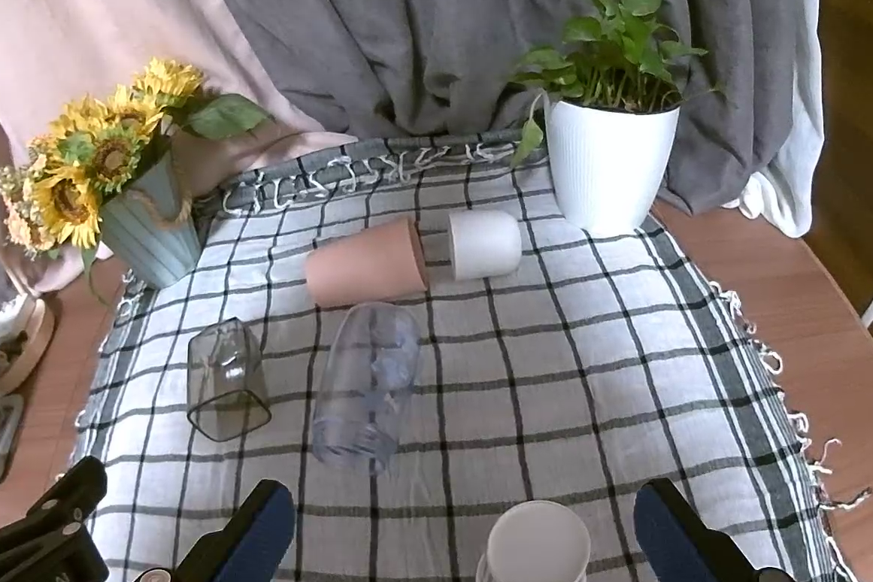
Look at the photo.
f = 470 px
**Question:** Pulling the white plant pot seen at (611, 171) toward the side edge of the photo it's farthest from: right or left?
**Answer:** left

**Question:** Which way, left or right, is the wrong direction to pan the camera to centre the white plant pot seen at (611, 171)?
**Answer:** left

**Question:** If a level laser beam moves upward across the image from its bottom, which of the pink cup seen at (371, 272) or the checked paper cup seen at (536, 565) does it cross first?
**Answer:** the checked paper cup

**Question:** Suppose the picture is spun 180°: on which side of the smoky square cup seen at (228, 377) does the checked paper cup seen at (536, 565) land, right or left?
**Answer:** left

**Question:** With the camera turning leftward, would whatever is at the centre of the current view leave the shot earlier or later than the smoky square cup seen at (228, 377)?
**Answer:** earlier

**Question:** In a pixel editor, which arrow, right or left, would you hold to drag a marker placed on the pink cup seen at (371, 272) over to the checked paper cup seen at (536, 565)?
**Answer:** right

